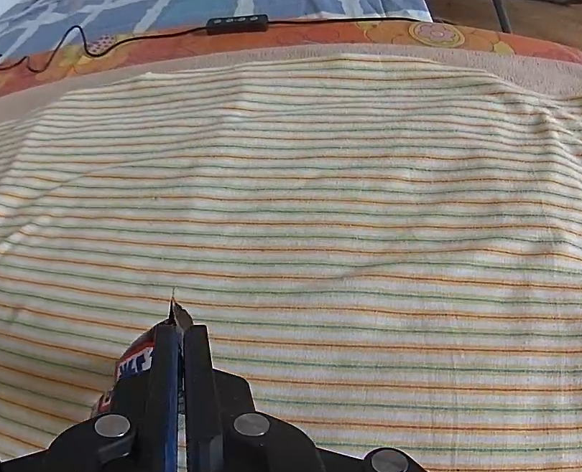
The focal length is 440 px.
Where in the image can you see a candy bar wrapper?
[134,363]

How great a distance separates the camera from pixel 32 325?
0.678 ft

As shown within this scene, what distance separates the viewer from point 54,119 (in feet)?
1.06

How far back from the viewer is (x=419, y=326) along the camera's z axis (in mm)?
195

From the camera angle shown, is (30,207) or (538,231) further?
(30,207)

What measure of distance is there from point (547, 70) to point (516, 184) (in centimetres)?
16.4

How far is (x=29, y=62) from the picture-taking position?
0.47 meters

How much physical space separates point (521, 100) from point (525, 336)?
0.604ft

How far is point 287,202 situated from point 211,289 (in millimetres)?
67

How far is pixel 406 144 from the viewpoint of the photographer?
0.879 ft

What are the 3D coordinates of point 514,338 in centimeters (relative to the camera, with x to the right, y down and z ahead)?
(10.8, 4.7, 18.6)

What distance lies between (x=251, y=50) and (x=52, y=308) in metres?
0.27

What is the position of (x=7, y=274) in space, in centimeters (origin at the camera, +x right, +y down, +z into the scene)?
(-17.0, 2.5, 22.8)

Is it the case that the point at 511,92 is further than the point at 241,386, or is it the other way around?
the point at 511,92

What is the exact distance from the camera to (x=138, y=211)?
25.4 centimetres

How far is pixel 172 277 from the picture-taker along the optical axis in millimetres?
221

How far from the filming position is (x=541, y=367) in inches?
6.92
